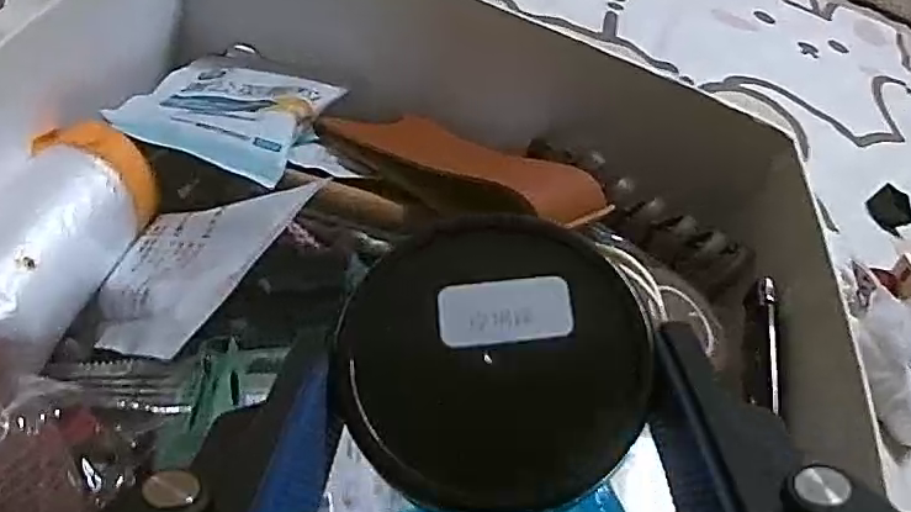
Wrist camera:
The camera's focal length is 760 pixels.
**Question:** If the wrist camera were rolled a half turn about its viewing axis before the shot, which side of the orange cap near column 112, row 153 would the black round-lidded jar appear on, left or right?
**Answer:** Left

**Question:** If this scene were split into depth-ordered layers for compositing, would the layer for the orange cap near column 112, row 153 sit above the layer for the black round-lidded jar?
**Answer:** No

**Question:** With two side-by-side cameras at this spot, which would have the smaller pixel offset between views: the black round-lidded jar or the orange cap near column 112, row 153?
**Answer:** The orange cap

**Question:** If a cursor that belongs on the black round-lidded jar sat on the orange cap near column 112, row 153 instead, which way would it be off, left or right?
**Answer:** Left

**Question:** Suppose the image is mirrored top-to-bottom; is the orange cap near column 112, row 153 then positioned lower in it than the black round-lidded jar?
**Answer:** Yes

